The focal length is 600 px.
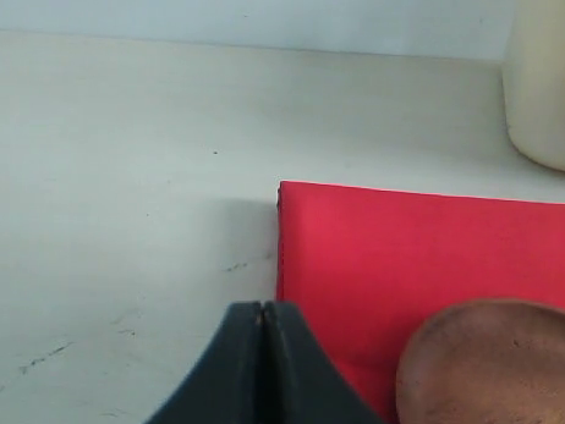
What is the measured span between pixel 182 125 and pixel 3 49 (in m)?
0.24

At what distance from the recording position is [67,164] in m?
0.46

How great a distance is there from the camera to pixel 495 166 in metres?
0.50

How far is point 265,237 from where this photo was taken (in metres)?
0.41

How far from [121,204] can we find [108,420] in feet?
0.56

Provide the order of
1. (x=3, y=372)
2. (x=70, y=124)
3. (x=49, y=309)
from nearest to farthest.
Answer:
(x=3, y=372) → (x=49, y=309) → (x=70, y=124)

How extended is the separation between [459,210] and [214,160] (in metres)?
0.19

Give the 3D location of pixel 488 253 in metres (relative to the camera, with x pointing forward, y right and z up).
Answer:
(0.393, 0.131, -0.026)

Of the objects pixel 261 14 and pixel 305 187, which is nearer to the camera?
pixel 305 187

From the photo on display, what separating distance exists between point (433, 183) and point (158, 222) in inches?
8.48

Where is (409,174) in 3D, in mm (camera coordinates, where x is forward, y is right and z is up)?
(485, 101, 31)

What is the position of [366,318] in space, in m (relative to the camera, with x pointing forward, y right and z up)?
(0.345, 0.047, -0.060)

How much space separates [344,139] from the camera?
0.52m

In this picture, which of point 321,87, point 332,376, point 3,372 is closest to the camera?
point 332,376

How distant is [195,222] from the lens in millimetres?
416

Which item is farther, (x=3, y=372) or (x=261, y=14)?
(x=261, y=14)

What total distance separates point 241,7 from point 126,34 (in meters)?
0.13

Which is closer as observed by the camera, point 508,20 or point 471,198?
point 471,198

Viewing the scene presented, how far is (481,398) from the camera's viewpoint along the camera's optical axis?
0.30m

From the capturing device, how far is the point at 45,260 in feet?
1.24

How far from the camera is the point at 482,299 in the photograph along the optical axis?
13.33 inches

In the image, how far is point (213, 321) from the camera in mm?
348

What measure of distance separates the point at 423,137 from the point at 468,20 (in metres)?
0.19
